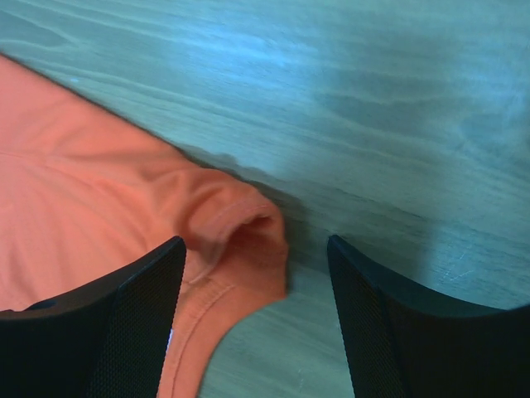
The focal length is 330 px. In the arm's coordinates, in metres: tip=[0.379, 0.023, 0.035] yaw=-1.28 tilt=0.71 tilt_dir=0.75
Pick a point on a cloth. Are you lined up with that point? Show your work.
Cloth: pixel (96, 191)
Going straight down, the gripper lands at: (262, 237)
Gap right in the picture ≈ -0.105 m
Gap up in the picture ≈ 0.016 m
Picture right, in the arm's axes = (cos(yaw), sin(yaw)) = (cos(-1.28), sin(-1.28)) = (0.287, -0.958)
Picture up, in the arm's axes = (-sin(yaw), cos(yaw)) = (0.958, 0.287)
Move = gap right * picture right + gap up * picture up = -0.105 * (0.287, -0.958) + 0.016 * (0.958, 0.287) = (-0.015, 0.105) m
New position = tip + move = (0.379, 0.023) + (-0.015, 0.105) = (0.364, 0.128) m
Length of the move = sqrt((-0.015)^2 + 0.105^2) = 0.106 m
Lined up (within 0.02 m)? 0.106 >= 0.02, so no
